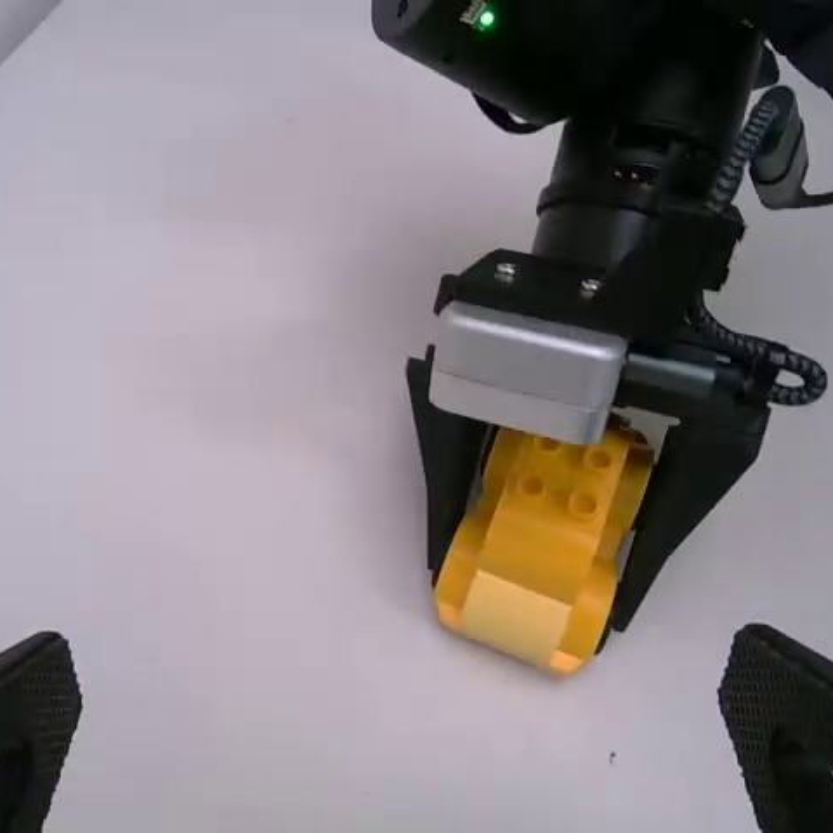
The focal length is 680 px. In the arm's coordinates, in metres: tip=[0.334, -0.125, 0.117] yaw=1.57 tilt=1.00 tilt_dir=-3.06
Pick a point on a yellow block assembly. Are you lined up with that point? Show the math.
Yellow block assembly: pixel (556, 530)
Spot straight below the gripper: (459, 759)
Offset right in the picture ≈ 0.035 m
Offset up in the picture ≈ 0.059 m
Picture right, in the arm's axes = (cos(yaw), sin(yaw)) = (cos(1.57), sin(1.57)) = (0.001, 1.000)
Picture up, in the arm's axes = (-sin(yaw), cos(yaw)) = (-1.000, 0.001)
Move = offset right · picture right + offset up · picture up = 0.035 · (0.001, 1.000) + 0.059 · (-1.000, 0.001) = (-0.059, 0.035) m
Goal = tip + move = (0.334, -0.125) + (-0.059, 0.035) = (0.275, -0.090) m
Length of the move = √((-0.059)² + 0.035²) = 0.069 m
Lined up (within 0.02 m)? 0.069 ≥ 0.02, so no
